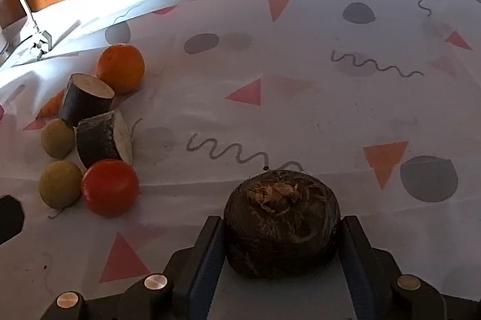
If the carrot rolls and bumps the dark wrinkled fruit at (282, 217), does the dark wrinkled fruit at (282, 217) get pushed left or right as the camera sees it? right
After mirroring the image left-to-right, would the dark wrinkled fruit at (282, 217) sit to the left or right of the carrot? left
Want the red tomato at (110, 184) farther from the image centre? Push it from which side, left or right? right
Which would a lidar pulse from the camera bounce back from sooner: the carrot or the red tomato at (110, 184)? the red tomato
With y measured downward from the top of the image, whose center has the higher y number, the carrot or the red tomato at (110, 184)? the red tomato
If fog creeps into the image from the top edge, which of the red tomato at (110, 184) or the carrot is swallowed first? the carrot
